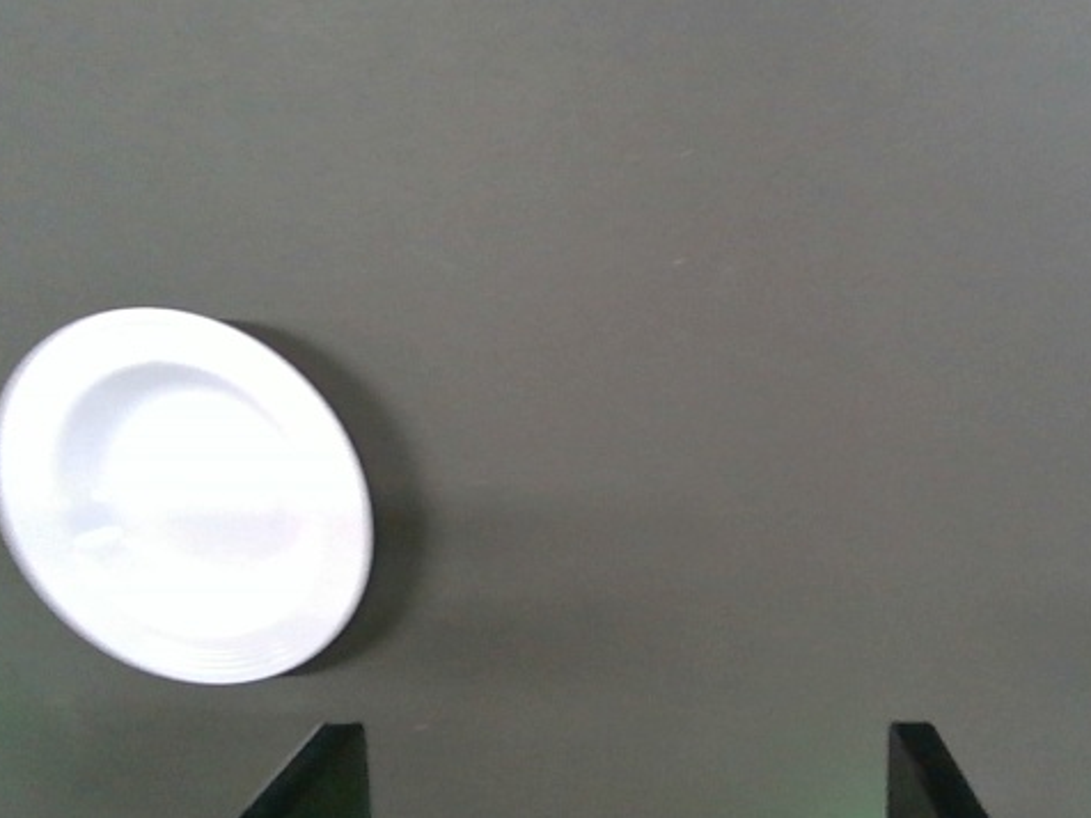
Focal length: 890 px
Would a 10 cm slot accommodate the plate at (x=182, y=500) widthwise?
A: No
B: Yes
A
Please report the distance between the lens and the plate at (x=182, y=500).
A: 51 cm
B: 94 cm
A
